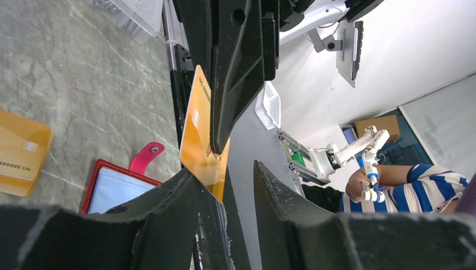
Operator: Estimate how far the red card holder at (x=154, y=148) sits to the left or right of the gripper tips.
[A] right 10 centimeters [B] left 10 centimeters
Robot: [B] left 10 centimeters
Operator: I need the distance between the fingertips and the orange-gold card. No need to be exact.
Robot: 2 centimeters.
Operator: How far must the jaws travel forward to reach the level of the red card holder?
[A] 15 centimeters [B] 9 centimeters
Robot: [B] 9 centimeters
